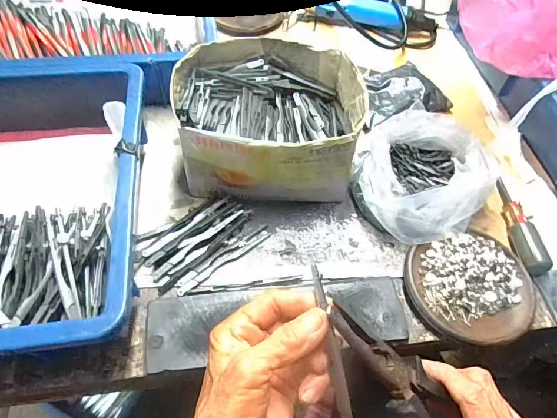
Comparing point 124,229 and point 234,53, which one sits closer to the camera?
point 124,229

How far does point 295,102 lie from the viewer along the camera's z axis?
40.7 centimetres

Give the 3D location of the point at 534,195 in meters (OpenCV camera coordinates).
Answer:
(0.283, -0.015, 0.426)

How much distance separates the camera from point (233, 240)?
37.5cm

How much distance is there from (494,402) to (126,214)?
0.935 feet

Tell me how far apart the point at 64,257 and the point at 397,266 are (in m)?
0.289

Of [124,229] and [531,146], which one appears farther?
[531,146]

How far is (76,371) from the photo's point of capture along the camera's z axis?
1.002ft

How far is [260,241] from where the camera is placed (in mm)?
379

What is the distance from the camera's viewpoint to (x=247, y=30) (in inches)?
22.01

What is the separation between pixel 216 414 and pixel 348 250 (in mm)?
212

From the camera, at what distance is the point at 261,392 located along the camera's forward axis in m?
0.204

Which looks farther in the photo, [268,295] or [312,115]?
[312,115]

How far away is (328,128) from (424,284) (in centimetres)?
17.6

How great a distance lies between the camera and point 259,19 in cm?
57.5

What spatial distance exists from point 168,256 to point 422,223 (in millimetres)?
237

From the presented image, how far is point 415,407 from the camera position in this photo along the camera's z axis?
23.1 cm

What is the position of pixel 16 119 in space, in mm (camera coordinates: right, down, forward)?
(-295, -100, 434)

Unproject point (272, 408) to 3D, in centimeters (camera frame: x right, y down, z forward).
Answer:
(-0.3, 11.8, 22.8)

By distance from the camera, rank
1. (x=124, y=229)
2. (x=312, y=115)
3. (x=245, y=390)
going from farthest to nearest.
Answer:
(x=312, y=115)
(x=124, y=229)
(x=245, y=390)

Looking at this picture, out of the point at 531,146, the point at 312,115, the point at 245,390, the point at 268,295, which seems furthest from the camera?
the point at 531,146

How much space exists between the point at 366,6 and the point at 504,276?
436 mm

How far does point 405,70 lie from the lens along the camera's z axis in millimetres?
507
